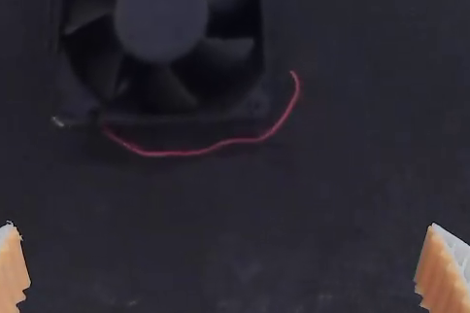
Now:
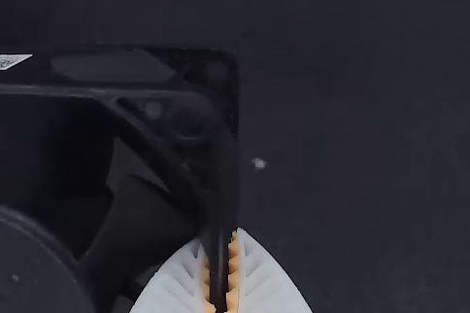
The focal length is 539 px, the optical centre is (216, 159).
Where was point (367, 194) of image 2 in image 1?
[186, 152]
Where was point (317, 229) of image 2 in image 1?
[128, 196]
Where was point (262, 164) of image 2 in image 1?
[62, 123]
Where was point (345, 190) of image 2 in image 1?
[158, 147]
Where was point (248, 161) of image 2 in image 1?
[46, 120]
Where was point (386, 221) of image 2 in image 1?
[211, 183]
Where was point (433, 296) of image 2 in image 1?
[280, 272]
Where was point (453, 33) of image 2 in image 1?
out of view
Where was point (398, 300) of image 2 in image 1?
[236, 278]
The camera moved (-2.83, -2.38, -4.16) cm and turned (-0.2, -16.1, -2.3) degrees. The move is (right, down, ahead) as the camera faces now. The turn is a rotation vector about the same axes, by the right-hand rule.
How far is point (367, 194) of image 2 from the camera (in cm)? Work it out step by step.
In image 1: (186, 152)
Lens distortion: too large to triangulate
Depth by eye ~ 29.6 cm
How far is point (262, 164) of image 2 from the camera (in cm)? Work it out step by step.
In image 1: (62, 123)
Lens distortion: too large to triangulate
Depth by eye ~ 31.1 cm
